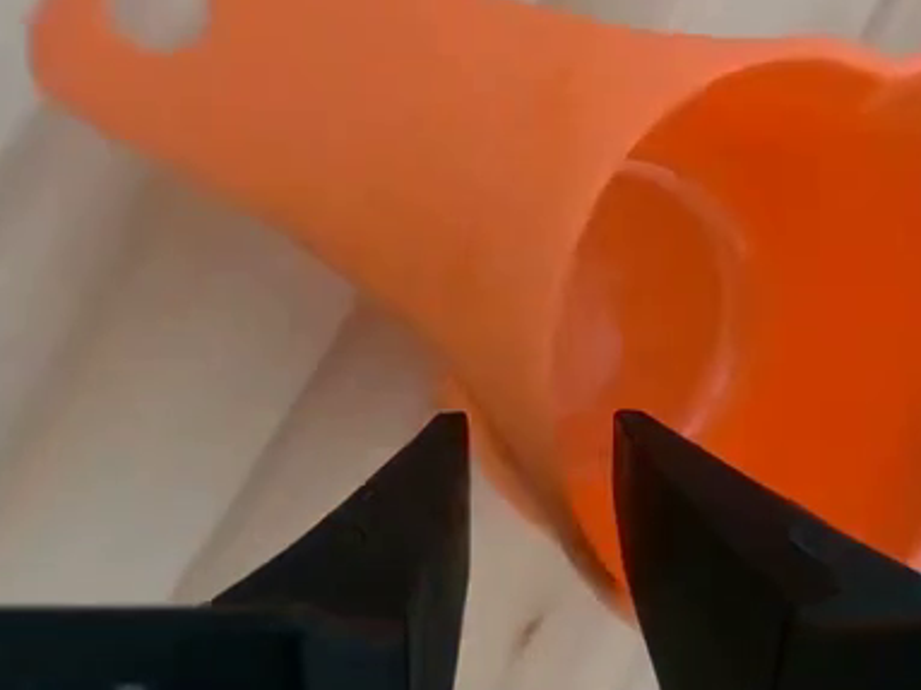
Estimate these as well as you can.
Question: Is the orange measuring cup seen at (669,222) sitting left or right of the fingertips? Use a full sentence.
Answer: Relative to the gripper, the orange measuring cup seen at (669,222) is on the right.

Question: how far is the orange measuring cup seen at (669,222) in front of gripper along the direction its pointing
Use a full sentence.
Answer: The axial distance from the jaws to the orange measuring cup seen at (669,222) is 46 millimetres.

